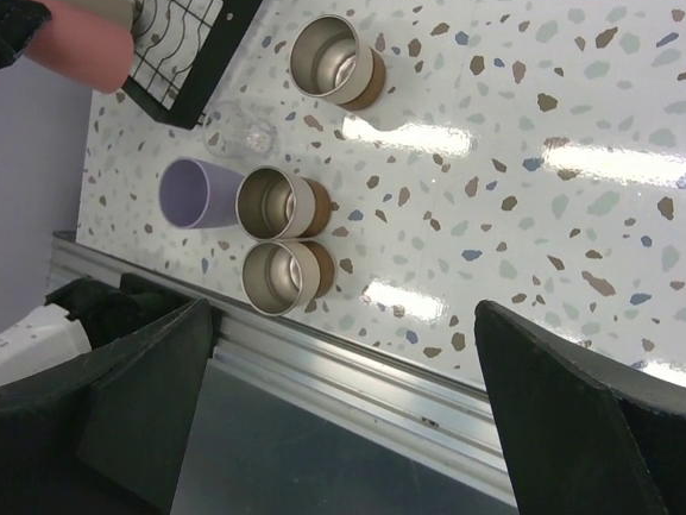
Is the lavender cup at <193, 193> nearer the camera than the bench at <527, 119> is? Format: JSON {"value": false}
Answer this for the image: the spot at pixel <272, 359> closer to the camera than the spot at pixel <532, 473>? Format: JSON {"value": false}
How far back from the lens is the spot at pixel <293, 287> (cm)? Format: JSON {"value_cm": 55.0}
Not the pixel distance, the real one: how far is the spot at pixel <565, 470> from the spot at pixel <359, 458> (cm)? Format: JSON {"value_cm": 47.3}
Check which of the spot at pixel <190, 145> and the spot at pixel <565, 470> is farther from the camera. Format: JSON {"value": "spot at pixel <190, 145>"}
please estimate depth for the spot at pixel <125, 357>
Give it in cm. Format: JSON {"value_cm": 9.6}
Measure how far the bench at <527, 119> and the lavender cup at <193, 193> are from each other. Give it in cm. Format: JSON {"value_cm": 36.8}
